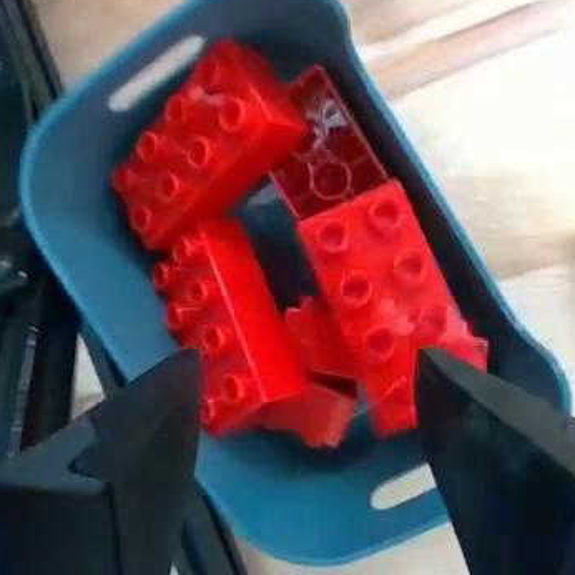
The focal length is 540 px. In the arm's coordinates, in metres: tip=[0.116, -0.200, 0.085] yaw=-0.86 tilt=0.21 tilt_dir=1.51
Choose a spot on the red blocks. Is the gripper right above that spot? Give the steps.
Red blocks: at (358, 289)
Going straight down, the gripper lands at: (324, 315)
Error right in the picture ≈ 0.009 m
Error up in the picture ≈ 0.008 m
Picture right, in the arm's axes = (cos(yaw), sin(yaw)) = (cos(-0.86), sin(-0.86)) = (0.652, -0.758)
Picture up, in the arm's axes = (-sin(yaw), cos(yaw)) = (0.758, 0.652)
Move = error right * picture right + error up * picture up = 0.009 * (0.652, -0.758) + 0.008 * (0.758, 0.652) = (0.012, -0.002) m
Target = tip + move = (0.116, -0.200) + (0.012, -0.002) = (0.128, -0.202) m
Distance to move = sqrt(0.012^2 + (-0.002)^2) = 0.012 m
Lined up (within 0.02 m)? 0.012 < 0.02, so yes
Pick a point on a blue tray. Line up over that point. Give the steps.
Blue tray: at (70, 226)
Going straight down, the gripper lands at: (324, 315)
Error right in the picture ≈ -0.076 m
Error up in the picture ≈ 0.025 m
Picture right, in the arm's axes = (cos(yaw), sin(yaw)) = (cos(-0.86), sin(-0.86)) = (0.652, -0.758)
Picture up, in the arm's axes = (-sin(yaw), cos(yaw)) = (0.758, 0.652)
Move = error right * picture right + error up * picture up = -0.076 * (0.652, -0.758) + 0.025 * (0.758, 0.652) = (-0.031, 0.074) m
Target = tip + move = (0.116, -0.200) + (-0.031, 0.074) = (0.085, -0.126) m
Distance to move = sqrt((-0.031)^2 + 0.074^2) = 0.080 m
Already lined up (within 0.02 m)? 0.080 >= 0.02, so no
